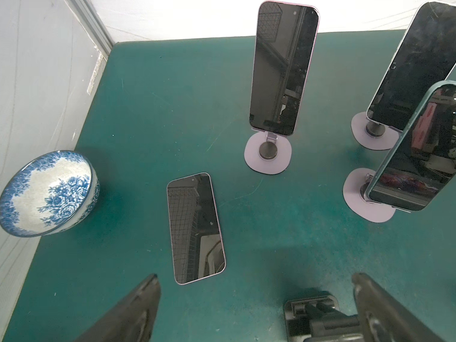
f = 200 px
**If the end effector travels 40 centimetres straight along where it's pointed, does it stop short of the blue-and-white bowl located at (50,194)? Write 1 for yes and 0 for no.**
0

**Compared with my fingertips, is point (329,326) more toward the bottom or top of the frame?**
Bottom.

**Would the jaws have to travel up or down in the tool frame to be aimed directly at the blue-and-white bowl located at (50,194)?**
Down.

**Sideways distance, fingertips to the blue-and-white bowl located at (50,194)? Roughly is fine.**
Left 13 inches.

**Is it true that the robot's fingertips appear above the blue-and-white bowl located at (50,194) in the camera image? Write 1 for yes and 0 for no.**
0.

